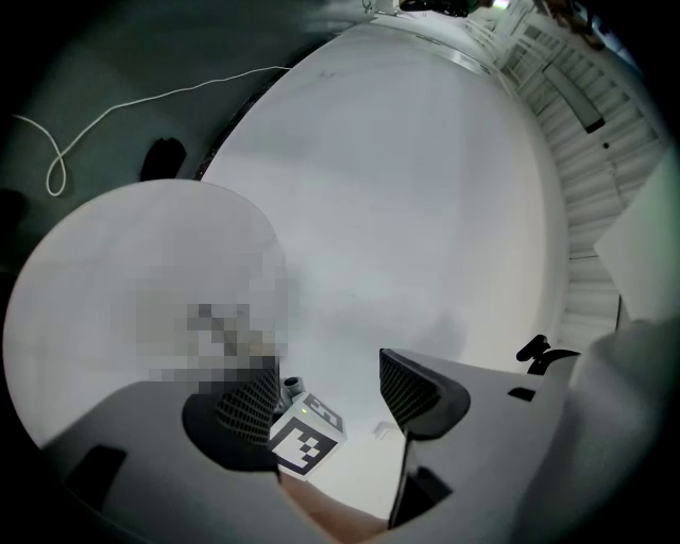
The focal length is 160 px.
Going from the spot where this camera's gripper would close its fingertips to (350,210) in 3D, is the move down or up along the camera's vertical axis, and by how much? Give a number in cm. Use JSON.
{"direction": "up", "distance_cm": 27.8}

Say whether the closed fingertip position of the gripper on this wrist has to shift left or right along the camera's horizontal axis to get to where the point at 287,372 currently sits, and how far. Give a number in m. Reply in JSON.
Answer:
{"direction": "left", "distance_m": 0.206}

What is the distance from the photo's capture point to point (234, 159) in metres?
0.587

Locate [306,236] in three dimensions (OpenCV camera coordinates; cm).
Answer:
(-12.2, -12.7, 56.6)

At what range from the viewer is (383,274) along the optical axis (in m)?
0.555

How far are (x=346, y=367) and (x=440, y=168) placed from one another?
92.1 centimetres

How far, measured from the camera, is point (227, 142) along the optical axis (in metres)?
0.589

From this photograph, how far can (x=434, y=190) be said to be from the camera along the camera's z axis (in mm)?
574

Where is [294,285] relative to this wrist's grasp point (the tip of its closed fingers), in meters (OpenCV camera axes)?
(-0.168, -0.004, 0.444)

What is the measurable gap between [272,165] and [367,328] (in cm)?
76.4

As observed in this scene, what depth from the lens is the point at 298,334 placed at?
0.541 meters

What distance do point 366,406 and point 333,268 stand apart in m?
0.558

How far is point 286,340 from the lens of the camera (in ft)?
1.767

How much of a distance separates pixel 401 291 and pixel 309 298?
325 millimetres

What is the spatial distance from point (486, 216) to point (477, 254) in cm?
20.4

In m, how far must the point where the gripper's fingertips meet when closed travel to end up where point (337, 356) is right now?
0.494

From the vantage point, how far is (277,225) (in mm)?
570

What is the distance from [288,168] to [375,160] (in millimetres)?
363

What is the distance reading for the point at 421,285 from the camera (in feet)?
1.810

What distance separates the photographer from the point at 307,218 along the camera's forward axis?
570 mm

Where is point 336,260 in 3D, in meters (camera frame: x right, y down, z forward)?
(-0.014, -0.037, 0.559)

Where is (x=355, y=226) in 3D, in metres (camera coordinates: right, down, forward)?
(0.055, -0.162, 0.567)
